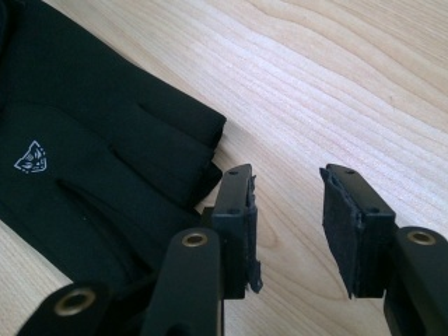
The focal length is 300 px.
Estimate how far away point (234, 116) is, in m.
0.173
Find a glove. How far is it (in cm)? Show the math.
Location: (93, 142)
Edge pixels: (11, 227), (119, 56)
Span in the image = sqrt((119 - 11)^2 + (227 - 56)^2) = 202 px
Physical span: about 10.6 cm
Distance from the camera = focal length * physical span / span in the image = 300 * 10.6 / 202 = 15.7 cm
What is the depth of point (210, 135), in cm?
15.6
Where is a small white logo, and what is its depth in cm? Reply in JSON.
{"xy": [35, 167], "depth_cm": 15.0}
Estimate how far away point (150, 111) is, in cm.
16.1
